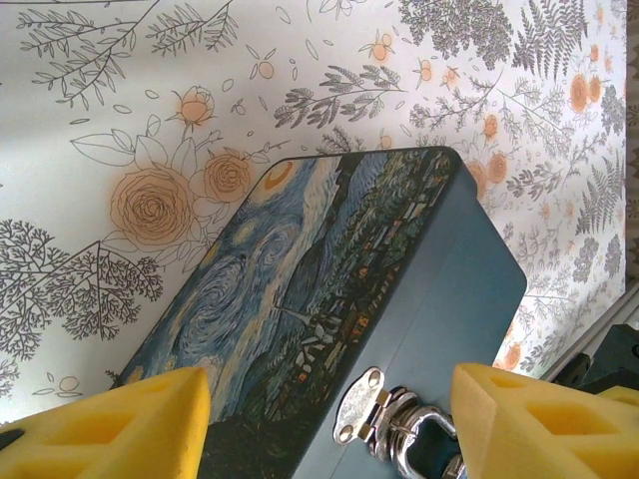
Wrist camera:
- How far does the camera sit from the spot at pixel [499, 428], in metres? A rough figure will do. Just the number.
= 0.07
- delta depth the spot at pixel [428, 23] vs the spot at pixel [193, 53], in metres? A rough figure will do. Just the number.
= 0.09
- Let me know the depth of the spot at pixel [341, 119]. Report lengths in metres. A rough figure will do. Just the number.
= 0.25
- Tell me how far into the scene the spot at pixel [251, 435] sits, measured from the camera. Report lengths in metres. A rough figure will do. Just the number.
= 0.12
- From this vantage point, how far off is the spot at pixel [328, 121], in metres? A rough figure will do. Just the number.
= 0.25
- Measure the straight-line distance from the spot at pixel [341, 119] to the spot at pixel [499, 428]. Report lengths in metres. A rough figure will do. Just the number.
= 0.22
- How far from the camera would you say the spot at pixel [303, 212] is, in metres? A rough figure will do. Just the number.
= 0.17
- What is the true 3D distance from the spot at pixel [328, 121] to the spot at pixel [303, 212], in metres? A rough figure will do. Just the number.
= 0.10
